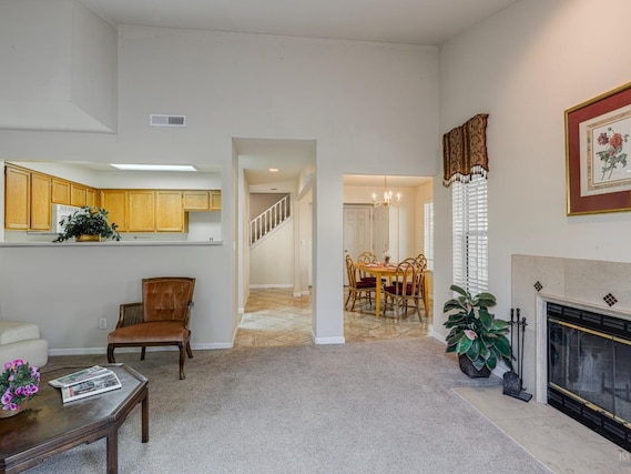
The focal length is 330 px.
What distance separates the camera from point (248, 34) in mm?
3810

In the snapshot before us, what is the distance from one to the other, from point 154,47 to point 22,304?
10.5 ft

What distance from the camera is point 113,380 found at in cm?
203

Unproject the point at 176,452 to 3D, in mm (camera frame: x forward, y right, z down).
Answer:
(1990, -855, 1323)

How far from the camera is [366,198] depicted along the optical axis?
806cm

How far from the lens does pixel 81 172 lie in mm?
5243

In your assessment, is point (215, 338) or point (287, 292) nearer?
point (215, 338)

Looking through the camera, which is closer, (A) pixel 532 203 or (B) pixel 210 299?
(A) pixel 532 203

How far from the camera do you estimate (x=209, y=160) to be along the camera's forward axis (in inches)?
149

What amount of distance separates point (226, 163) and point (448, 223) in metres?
2.74

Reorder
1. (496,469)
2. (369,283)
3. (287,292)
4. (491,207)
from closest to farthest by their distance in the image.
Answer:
(496,469) < (491,207) < (369,283) < (287,292)

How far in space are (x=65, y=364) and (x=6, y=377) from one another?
6.62 feet

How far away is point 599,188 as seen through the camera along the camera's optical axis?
231 centimetres

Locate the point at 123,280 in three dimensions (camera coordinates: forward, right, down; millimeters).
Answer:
(3662, -2190, 494)

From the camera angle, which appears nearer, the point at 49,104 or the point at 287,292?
the point at 49,104

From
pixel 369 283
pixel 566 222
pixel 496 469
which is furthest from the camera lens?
pixel 369 283

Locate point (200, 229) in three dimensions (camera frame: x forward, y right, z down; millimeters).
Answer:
(6324, -2256, -149)

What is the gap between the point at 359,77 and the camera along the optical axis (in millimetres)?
4061

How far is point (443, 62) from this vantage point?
4130 millimetres

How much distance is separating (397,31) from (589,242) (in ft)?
9.64

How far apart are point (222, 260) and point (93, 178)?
3449 millimetres

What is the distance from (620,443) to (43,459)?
10.7 feet

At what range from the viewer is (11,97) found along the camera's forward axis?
8.91 ft
